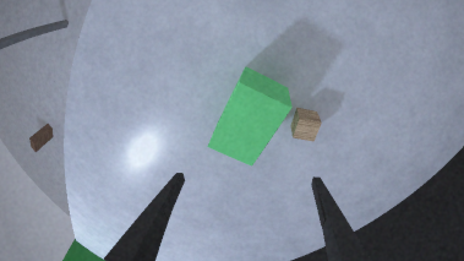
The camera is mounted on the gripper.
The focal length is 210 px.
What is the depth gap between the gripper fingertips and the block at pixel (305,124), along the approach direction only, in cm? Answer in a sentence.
Projected onto the approach axis, the distance from the fingertips to the block at pixel (305,124) comes to 11 centimetres.

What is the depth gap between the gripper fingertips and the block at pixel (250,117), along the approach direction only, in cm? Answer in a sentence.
Projected onto the approach axis, the distance from the fingertips to the block at pixel (250,117) comes to 8 centimetres.

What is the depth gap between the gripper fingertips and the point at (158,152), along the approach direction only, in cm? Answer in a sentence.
Projected onto the approach axis, the distance from the fingertips to the point at (158,152) comes to 14 centimetres.

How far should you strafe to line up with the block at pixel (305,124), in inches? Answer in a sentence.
The sideways correction needed to align the end effector with the block at pixel (305,124) is 2 inches to the right.

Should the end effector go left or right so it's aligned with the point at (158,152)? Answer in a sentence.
Compared with the jaws, the point at (158,152) is off to the left.

